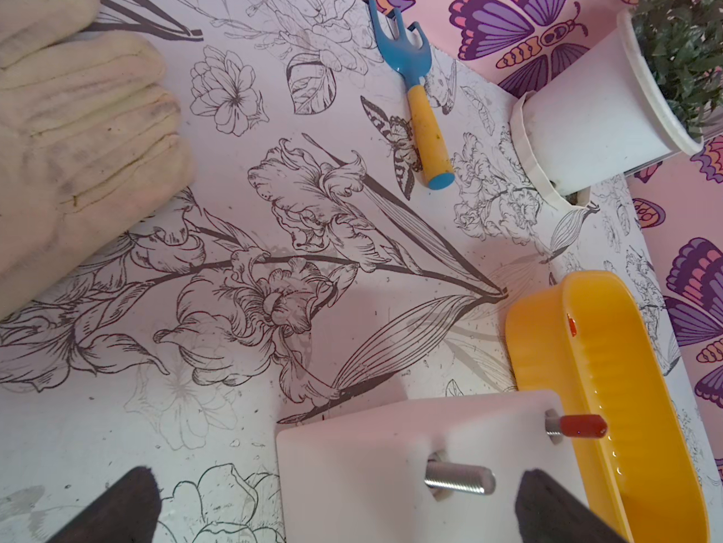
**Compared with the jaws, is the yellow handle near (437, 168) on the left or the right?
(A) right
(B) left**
A

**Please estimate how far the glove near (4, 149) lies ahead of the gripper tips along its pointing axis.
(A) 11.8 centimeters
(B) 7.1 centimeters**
A

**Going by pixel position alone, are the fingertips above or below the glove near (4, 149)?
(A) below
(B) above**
A

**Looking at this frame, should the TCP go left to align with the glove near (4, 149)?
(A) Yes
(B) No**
A

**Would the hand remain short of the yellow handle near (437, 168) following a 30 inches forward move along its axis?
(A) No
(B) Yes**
A

